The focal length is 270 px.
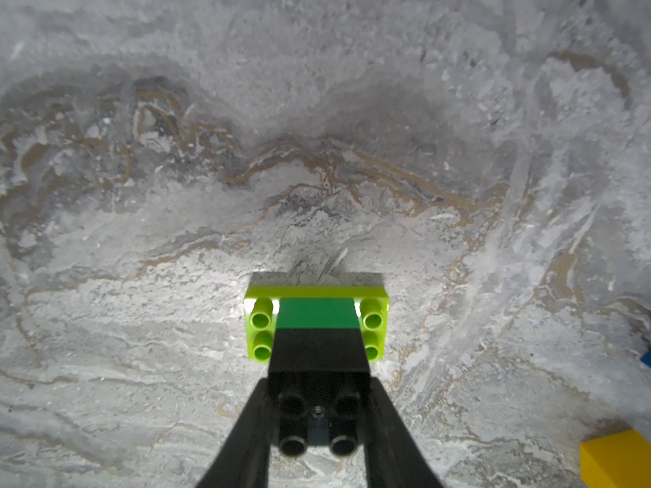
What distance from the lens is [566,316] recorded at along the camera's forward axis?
138mm

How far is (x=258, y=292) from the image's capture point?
121mm

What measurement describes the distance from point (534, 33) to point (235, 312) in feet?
0.51

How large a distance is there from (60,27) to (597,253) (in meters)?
0.23

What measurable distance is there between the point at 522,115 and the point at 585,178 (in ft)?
0.13

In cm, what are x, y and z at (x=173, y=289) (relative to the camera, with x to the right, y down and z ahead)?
(-7.0, 1.9, 12.4)

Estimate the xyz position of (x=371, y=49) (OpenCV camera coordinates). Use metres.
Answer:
(0.016, -0.064, 0.096)

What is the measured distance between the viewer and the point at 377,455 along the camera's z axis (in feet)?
0.25

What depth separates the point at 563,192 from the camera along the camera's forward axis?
0.382ft

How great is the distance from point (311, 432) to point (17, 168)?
0.471ft

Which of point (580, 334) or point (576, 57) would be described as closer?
point (576, 57)

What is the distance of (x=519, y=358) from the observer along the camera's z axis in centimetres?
14.6

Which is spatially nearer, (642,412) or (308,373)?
(308,373)

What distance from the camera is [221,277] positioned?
0.12m

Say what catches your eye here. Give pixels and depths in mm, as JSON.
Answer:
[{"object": "black brick", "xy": [319, 351], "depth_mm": 93}, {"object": "green brick", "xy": [317, 313], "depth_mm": 110}]

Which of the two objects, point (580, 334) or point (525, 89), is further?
point (580, 334)

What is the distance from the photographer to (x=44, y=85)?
9.5 cm

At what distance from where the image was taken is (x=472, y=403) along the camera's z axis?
6.12 inches
